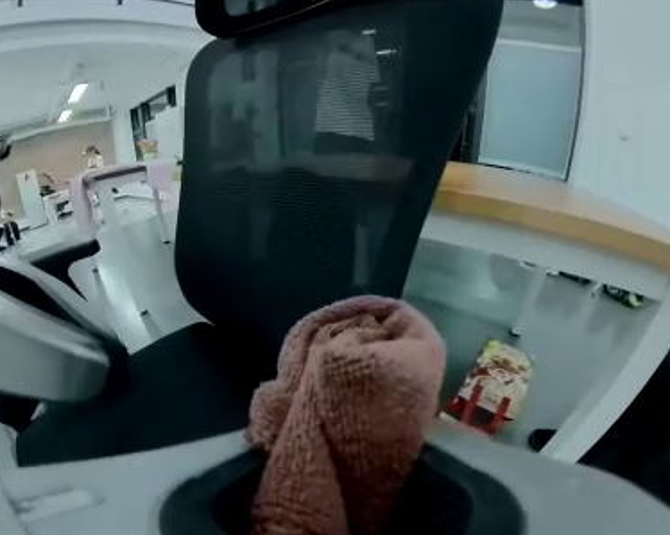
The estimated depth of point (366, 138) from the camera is 25.6cm.
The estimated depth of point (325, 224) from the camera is 29.4cm.
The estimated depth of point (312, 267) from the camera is 31.0cm.
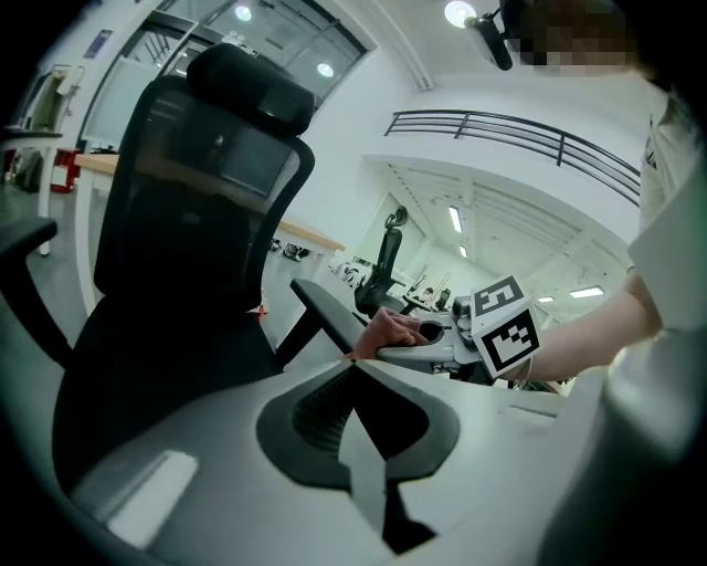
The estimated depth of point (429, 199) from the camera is 375.6cm.
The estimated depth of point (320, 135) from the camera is 223.7cm.
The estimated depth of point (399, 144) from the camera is 240.9cm.
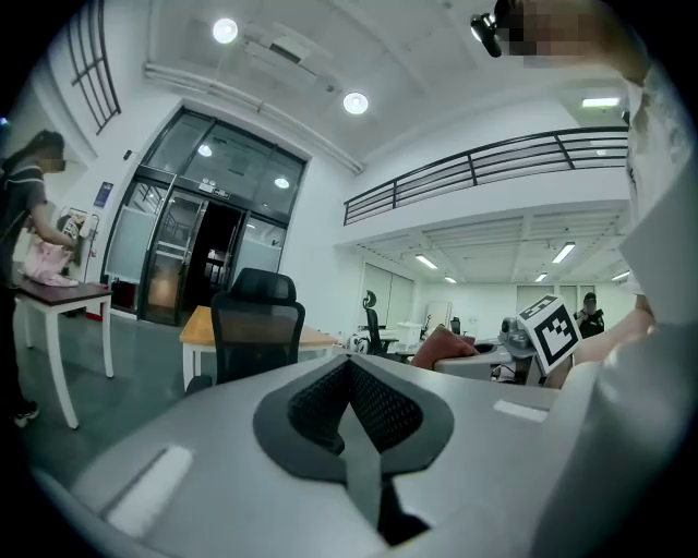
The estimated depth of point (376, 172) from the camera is 378.5cm.
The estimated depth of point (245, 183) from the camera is 293.0cm.
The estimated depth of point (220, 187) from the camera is 256.2cm.
